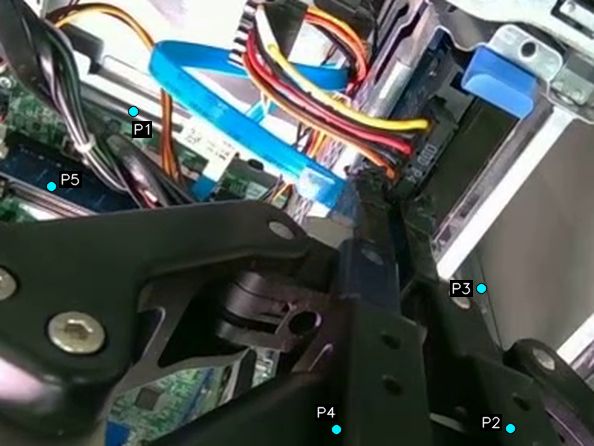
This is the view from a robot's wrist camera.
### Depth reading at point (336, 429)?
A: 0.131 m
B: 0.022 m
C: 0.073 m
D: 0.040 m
C: 0.073 m

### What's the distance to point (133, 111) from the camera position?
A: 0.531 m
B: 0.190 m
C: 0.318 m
C: 0.318 m

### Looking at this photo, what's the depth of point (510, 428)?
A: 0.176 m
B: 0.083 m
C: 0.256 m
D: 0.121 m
B: 0.083 m

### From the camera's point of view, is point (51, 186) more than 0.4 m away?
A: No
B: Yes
A: No

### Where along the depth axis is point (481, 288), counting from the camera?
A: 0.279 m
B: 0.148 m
A: 0.279 m

